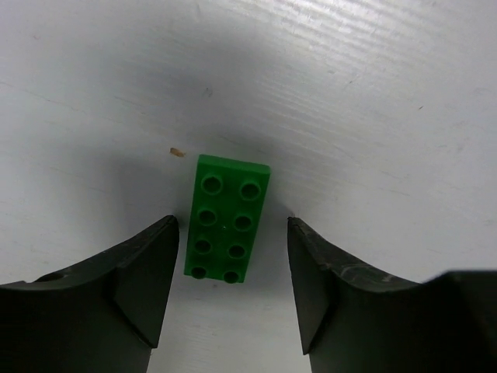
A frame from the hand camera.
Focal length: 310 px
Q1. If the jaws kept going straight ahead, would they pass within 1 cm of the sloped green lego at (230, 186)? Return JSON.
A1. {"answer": false}

